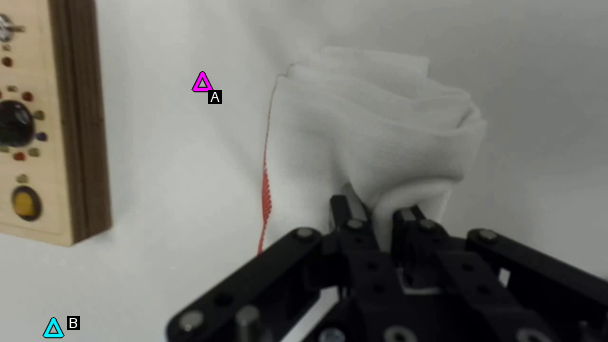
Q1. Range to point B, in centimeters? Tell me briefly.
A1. The z-distance from the camera to point B is 29.1 cm.

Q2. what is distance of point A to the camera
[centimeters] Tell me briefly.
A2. The z-distance from the camera to point A is 20.2 cm.

